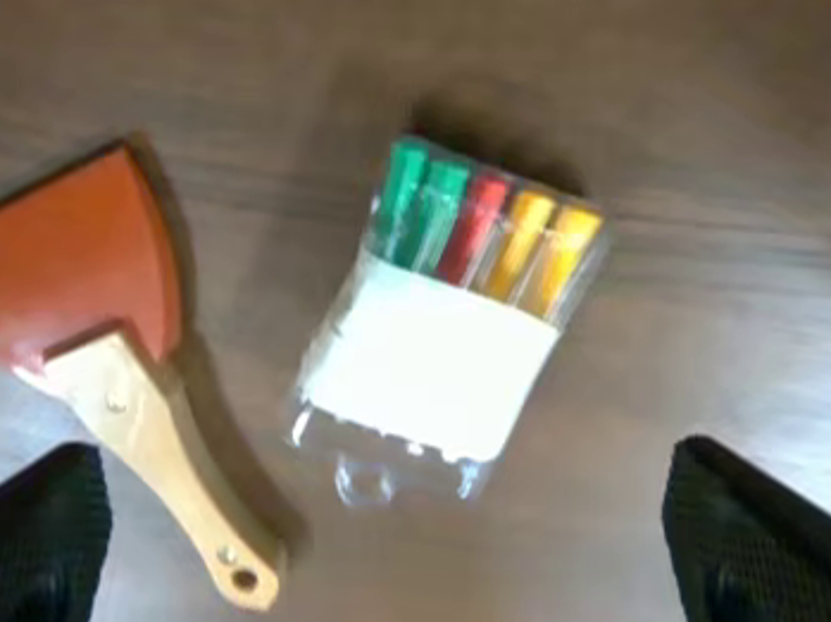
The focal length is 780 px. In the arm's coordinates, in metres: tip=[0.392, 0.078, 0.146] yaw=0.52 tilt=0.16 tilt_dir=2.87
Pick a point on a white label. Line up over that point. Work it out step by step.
White label: pixel (425, 361)
Spot straight below the gripper: (441, 163)
Offset right in the image ≈ -0.002 m
Offset up in the image ≈ -0.059 m
Image right, in the arm's axes = (cos(yaw), sin(yaw)) = (cos(0.52), sin(0.52)) = (0.868, 0.497)
Image up, in the arm's axes = (-sin(yaw), cos(yaw)) = (-0.497, 0.868)
Move = offset right * image right + offset up * image up = -0.002 * (0.868, 0.497) + (-0.059) * (-0.497, 0.868) = (0.028, -0.052) m
New position = tip + move = (0.392, 0.078) + (0.028, -0.052) = (0.420, 0.026) m
Distance to move = sqrt(0.028^2 + (-0.052)^2) = 0.059 m
Lined up before moving (within 0.02 m)? 0.059 >= 0.02, so no
